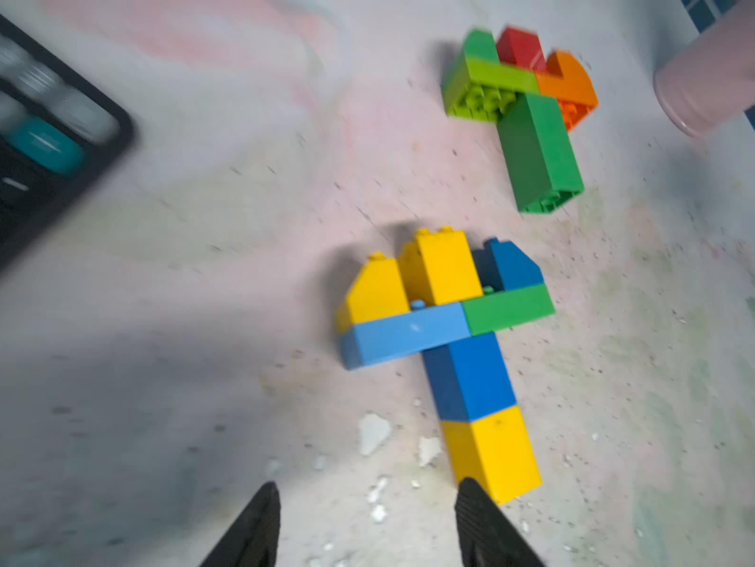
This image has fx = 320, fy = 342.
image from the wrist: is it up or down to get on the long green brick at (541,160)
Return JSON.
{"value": "up"}
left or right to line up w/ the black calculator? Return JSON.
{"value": "left"}
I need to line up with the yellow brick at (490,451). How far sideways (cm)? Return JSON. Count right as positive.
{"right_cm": 6.1}
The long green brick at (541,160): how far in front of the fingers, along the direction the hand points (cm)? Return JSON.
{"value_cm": 18.0}
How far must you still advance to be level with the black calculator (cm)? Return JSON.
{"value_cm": 9.6}
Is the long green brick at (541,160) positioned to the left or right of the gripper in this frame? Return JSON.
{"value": "right"}
